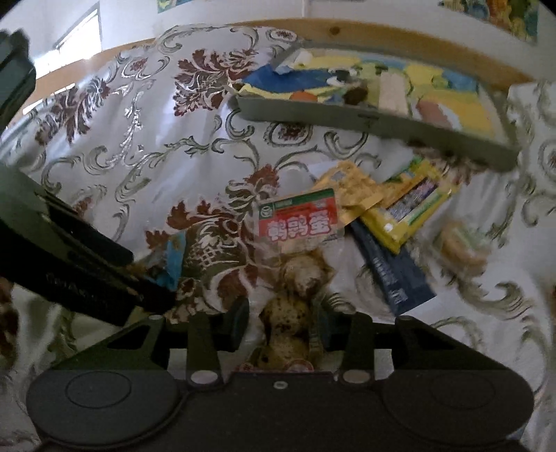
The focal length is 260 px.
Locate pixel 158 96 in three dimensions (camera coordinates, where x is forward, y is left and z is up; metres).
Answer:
(0.305, 0.177, 0.208)

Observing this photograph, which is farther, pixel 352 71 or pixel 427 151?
pixel 352 71

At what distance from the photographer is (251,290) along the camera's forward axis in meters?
0.167

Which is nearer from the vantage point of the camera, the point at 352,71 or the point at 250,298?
the point at 250,298

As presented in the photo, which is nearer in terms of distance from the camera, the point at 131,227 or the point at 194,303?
the point at 194,303

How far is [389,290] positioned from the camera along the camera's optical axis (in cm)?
17.0

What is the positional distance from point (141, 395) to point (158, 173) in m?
0.260

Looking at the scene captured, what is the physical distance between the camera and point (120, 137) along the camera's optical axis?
28.7cm

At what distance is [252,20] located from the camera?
1.537ft

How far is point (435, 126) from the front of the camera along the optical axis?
208 mm

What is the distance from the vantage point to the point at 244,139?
29.1 cm

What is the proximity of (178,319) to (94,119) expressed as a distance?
34.9 centimetres

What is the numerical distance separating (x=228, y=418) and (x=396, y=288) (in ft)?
0.521

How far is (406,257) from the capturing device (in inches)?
7.30

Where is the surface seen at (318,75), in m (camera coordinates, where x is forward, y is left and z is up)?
(0.347, -0.059, 0.257)

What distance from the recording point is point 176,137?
29.3 centimetres

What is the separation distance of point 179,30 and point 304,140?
392mm
